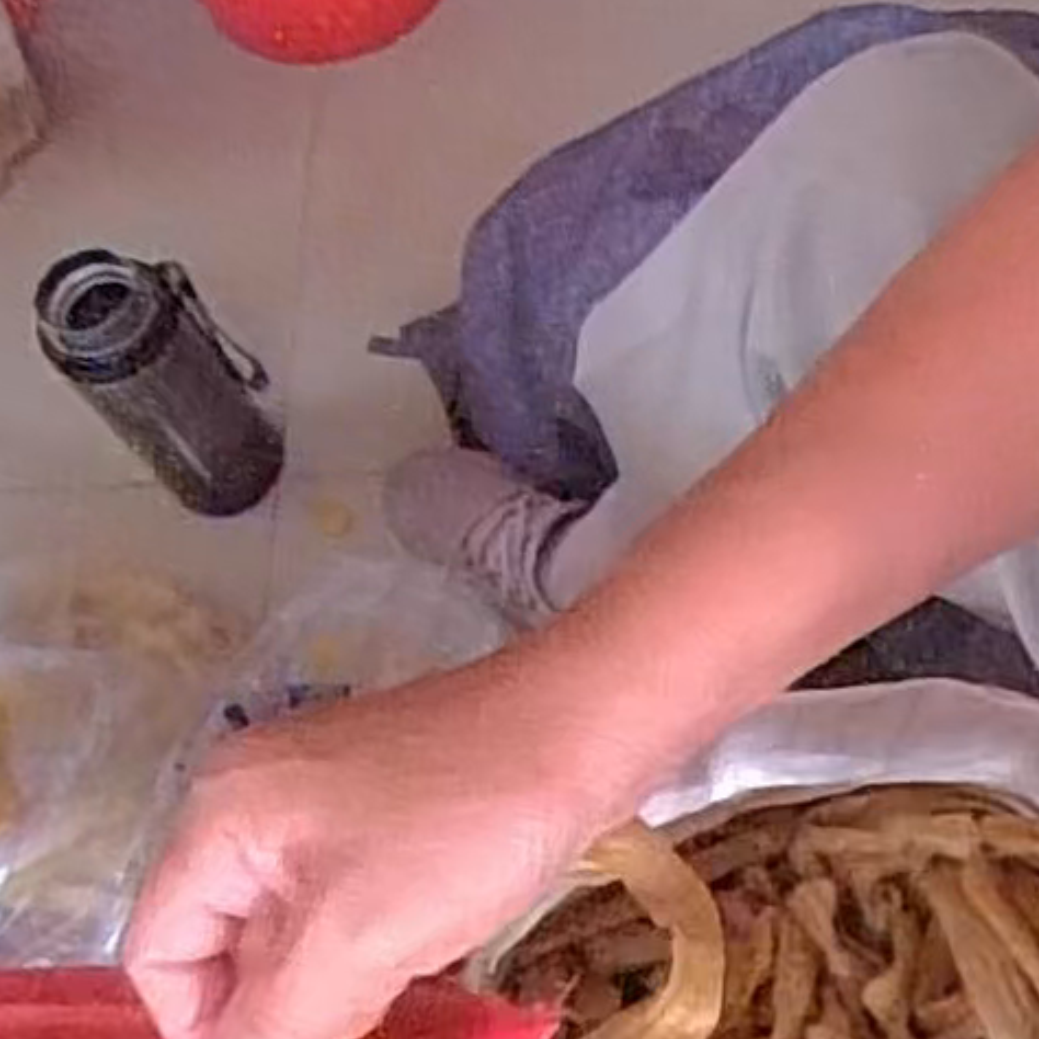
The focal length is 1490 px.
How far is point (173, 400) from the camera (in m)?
0.798
